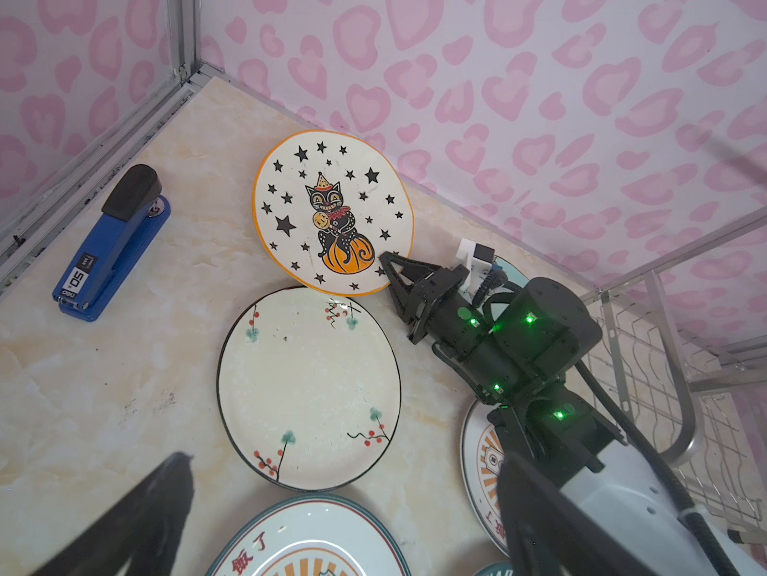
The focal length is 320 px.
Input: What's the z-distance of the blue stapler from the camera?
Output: About 30.2 centimetres.
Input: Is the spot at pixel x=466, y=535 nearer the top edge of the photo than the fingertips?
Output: No.
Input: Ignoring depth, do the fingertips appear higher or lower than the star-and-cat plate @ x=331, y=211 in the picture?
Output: Lower.
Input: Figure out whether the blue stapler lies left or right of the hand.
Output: Left.
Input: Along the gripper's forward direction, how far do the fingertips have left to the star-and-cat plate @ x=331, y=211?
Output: About 36.8 centimetres.
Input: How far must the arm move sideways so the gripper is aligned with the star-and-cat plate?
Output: Left: 0.9 centimetres.
